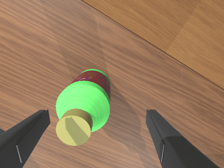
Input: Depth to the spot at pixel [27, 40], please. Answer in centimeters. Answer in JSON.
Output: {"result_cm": 22.7}
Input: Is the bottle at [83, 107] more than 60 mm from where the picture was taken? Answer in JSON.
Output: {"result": true}
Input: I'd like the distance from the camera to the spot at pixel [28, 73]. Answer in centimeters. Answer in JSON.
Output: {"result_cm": 24.2}
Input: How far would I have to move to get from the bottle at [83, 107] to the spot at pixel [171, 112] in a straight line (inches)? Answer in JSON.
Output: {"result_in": 7.5}
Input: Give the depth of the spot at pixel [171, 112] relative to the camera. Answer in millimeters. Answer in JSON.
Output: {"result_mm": 262}
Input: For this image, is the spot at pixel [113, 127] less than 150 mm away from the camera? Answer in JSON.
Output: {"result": false}
